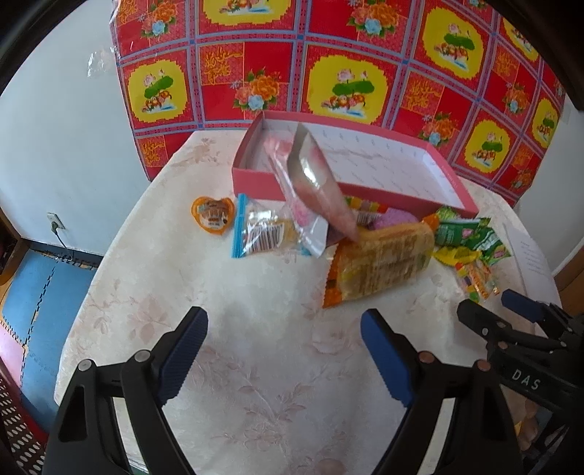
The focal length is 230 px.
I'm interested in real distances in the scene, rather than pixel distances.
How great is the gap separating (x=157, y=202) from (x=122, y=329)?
12.8 cm

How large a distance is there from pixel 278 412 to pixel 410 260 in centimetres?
13.4

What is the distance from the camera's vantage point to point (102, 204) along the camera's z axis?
18.07 inches

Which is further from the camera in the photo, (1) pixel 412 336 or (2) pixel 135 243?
(2) pixel 135 243

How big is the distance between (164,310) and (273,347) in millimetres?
78

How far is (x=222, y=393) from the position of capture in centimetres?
10.9

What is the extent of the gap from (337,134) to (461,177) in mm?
256

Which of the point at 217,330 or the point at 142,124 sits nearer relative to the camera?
the point at 217,330

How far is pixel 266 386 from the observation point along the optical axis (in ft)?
0.375

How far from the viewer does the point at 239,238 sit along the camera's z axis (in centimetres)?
17.0

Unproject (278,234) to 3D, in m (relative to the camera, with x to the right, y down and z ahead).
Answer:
(-0.003, -0.011, 0.167)

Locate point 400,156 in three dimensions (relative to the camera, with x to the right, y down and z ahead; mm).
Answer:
(187, -146, 296)

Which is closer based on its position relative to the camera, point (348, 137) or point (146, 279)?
point (146, 279)

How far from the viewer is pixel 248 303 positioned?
146 mm

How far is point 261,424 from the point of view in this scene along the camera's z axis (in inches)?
3.91

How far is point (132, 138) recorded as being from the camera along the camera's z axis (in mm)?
317

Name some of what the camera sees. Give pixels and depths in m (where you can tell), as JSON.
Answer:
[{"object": "blue strip", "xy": [239, 226], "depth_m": 0.172}, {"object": "orange heart-shaped jelly cup", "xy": [213, 214], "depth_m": 0.171}, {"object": "orange cracker pack", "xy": [383, 261], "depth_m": 0.135}, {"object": "empty pink box", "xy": [452, 183], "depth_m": 0.235}, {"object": "pink bag", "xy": [314, 183], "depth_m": 0.102}, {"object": "blue floor mat", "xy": [40, 292]}]

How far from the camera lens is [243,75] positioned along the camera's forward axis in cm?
24.0
